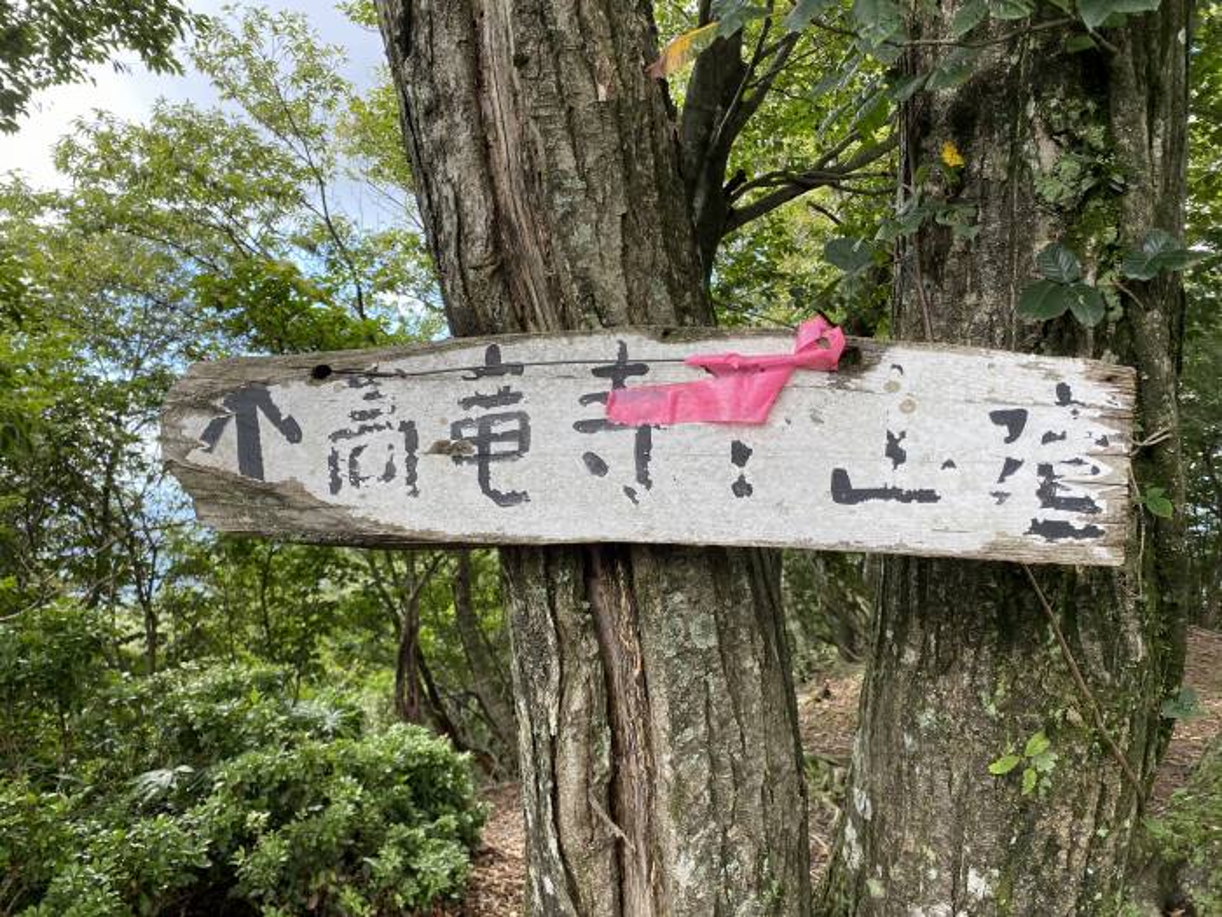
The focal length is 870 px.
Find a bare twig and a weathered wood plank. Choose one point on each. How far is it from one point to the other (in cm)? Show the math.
Bare twig: pixel (1084, 689), depth ≈ 63.8 cm
Weathered wood plank: pixel (664, 482), depth ≈ 63.3 cm
Gap across the image ≈ 34.3 cm
Depth gap = 63.8 − 63.3 = 0.5 cm
Total distance = √(gap across the image² + depth gap²) = √(34.3² + 0.5²) = 34.3 cm
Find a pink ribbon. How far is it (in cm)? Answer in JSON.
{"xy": [730, 383], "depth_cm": 62.8}
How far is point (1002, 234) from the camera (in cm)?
67.8
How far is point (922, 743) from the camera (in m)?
0.680
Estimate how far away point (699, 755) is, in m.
0.633
